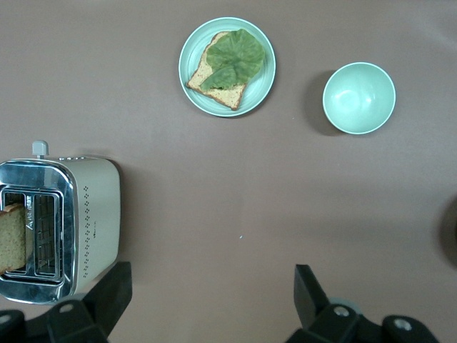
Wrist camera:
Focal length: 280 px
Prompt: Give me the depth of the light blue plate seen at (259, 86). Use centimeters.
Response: 57.7

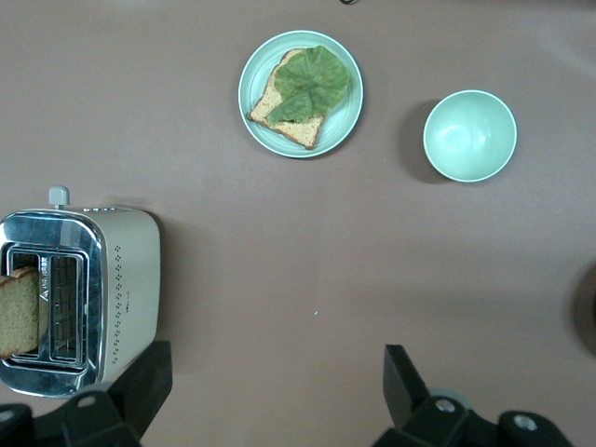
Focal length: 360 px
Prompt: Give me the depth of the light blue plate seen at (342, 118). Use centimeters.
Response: 58.5

